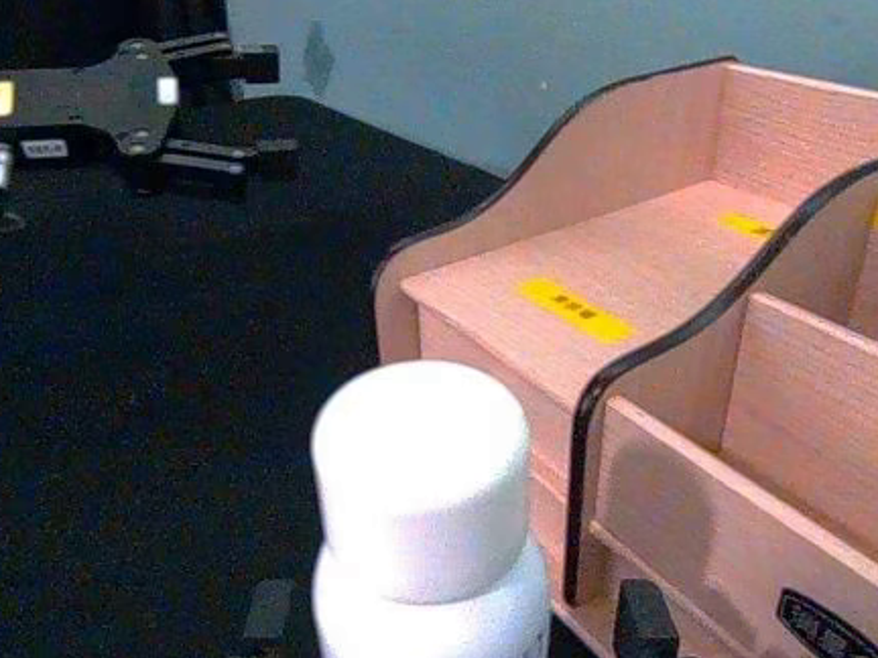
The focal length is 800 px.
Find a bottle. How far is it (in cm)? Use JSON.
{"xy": [429, 594], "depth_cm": 12.8}
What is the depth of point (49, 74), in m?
0.365
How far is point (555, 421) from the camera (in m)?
0.248
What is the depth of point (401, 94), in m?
0.717
